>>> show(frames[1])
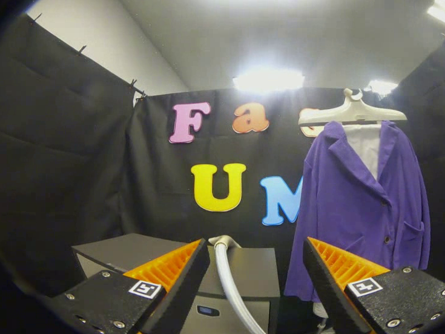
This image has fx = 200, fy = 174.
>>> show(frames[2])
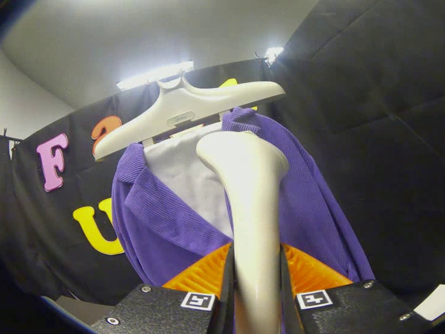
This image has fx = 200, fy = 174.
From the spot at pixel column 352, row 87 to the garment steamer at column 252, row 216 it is 65cm.
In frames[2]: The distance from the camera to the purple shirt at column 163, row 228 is 23cm.
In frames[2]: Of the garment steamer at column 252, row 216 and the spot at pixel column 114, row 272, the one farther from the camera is the spot at pixel column 114, row 272.
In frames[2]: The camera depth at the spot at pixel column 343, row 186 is 69cm.
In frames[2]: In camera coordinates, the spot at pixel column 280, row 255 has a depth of 11cm.
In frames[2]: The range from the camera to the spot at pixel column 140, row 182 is 24cm.
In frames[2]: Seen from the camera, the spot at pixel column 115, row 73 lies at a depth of 213cm.
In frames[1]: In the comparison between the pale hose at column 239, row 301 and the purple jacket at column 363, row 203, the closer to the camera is the pale hose.
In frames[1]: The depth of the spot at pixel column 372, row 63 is 191cm.
